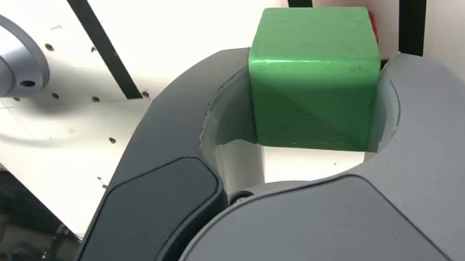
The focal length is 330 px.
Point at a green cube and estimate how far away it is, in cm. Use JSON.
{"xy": [316, 58], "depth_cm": 9.8}
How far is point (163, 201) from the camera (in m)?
0.07
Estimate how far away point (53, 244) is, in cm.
112.0
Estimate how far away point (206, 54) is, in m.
0.29
